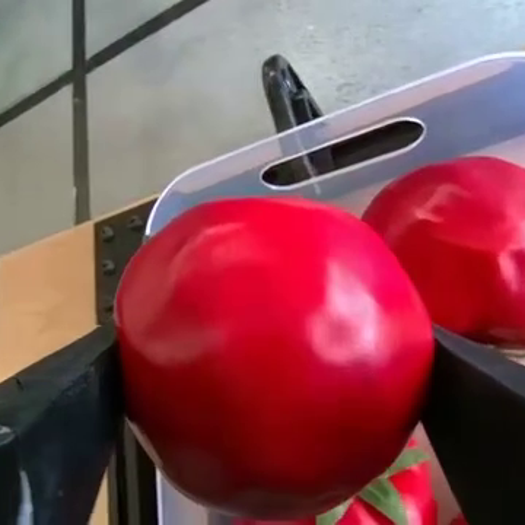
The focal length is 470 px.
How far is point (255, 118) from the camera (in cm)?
138.6
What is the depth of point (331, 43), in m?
1.168
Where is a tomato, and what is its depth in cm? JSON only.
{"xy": [271, 318], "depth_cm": 7.8}
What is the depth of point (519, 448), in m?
0.067
